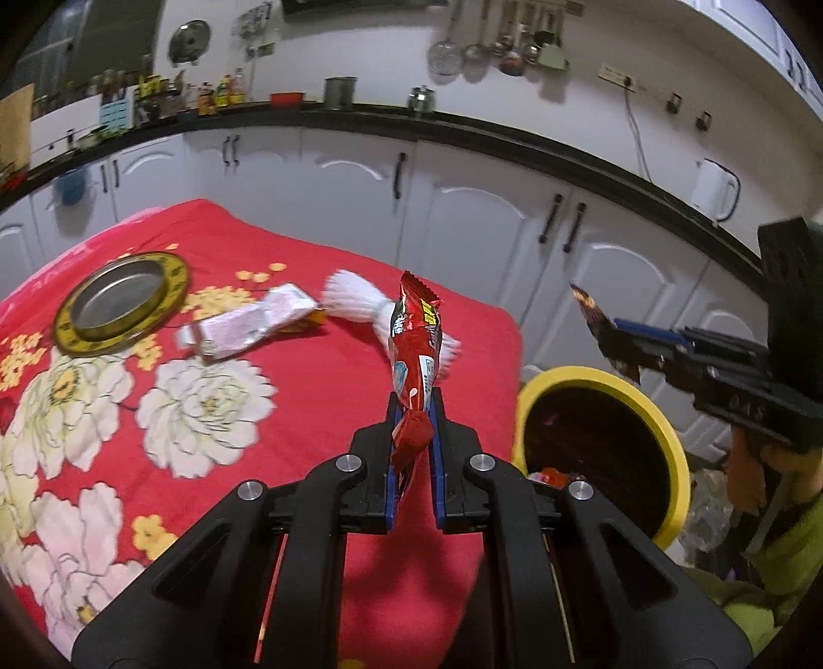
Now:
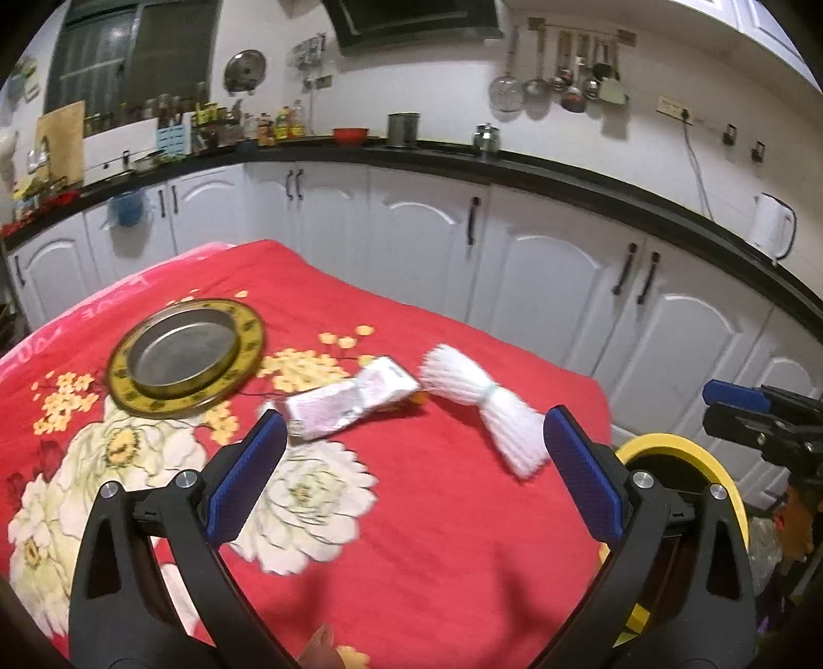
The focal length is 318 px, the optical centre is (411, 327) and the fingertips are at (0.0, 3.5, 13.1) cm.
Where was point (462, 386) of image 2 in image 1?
[357, 303]
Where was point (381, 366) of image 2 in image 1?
[285, 290]
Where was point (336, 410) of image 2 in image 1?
[243, 330]
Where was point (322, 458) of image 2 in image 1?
[231, 374]
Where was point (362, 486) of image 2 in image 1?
[264, 395]
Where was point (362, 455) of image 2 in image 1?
[265, 370]
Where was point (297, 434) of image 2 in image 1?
[209, 353]
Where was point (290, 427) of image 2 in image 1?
[202, 347]
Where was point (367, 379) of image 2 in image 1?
[271, 301]
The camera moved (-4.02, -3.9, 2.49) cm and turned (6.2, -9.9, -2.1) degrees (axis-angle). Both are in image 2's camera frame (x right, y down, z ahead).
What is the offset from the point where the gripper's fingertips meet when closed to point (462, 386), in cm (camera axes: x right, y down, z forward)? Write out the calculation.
In image 1: (357, 303)
Lens distortion: small
With the camera's turn undone = (357, 303) rotated by (-6.2, 9.9, 2.1) degrees = (413, 337)
Parallax in x = 413 - 462 = -49 px
Pixels from centre = 413 - 411 = 2 px
Depth = (focal length × move right - pixels from centre × move ahead) / parallax = (318 × (-4.02) - 2 × 2.49) / (-49) = (-1278.36 - 4.98) / (-49) = -1283.34 / (-49) = 26.2 cm
Right of the camera = (x - centre x) × depth / focal length = (462 - 411) × 26.2 / 318 = 4.2 cm
Down from the camera = (y - centre y) × depth / focal length = (386 - 327) × 26.2 / 318 = 4.9 cm
From the fingertips = (right, down, depth) - fingertips = (4.2, 4.9, 26.2) - (0.0, 3.5, 13.1) = (4.2, 1.4, 13.1) cm
If I closed now, would that point be between the fingertips? no
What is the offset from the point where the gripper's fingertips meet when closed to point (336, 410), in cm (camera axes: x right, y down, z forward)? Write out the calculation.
In image 1: (243, 330)
Lens distortion: too large to triangulate
Estimated depth ≈ 23.4 cm
Right of the camera ≈ -5.8 cm
Down from the camera ≈ 6.4 cm
From the fingertips = (right, down, depth) - fingertips = (-5.8, 6.4, 23.4) - (0.0, 3.5, 13.1) = (-5.8, 2.9, 10.3) cm
If I closed now, would that point be between the fingertips? no
